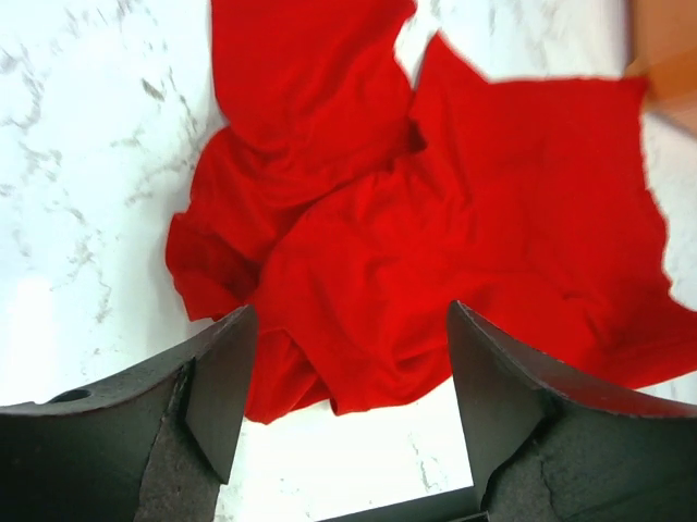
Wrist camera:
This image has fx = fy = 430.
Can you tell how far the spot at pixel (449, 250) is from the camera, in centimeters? Depth: 36.0 centimeters.
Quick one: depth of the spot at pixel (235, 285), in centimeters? Its depth is about 26.5 centimeters.
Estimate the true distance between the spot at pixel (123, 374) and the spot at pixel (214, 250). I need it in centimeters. I'd say 17.8 centimeters.
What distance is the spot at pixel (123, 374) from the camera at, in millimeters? Looks like 88 millimeters.
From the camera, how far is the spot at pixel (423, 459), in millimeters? 346 millimeters, roughly.
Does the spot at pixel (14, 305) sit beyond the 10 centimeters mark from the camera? Yes.
